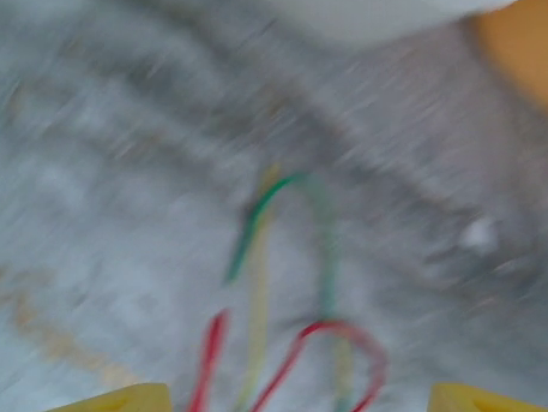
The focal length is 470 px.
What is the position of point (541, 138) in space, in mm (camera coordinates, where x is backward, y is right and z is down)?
(-266, 154, -39)

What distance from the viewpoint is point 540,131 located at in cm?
26.5

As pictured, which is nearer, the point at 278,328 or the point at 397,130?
the point at 278,328

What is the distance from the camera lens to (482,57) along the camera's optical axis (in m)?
0.25

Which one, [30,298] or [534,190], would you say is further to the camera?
[534,190]

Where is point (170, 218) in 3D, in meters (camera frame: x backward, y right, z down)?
(-0.179, -0.039, 0.005)

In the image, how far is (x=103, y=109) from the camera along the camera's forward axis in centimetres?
16.9

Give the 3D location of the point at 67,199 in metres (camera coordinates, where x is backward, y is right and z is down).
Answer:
(-0.164, -0.071, -0.002)

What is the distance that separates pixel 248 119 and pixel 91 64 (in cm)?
6.0

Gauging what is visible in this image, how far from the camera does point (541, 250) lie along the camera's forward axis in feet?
0.87

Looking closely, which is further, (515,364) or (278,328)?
(515,364)

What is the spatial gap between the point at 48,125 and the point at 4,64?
0.074ft

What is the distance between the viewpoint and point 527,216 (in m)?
0.26

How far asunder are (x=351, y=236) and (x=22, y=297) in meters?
0.13

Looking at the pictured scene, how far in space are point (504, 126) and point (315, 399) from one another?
17.4cm

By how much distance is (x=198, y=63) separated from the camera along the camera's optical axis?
0.602 feet

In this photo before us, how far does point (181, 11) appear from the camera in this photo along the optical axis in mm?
181

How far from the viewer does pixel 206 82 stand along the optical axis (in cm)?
18.5

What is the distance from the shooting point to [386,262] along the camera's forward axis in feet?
0.72

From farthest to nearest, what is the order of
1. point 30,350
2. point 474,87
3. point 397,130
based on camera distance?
point 474,87 > point 397,130 > point 30,350

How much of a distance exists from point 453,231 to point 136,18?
0.17m

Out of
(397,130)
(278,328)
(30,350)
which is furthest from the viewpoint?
(397,130)

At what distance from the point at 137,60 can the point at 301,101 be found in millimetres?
67
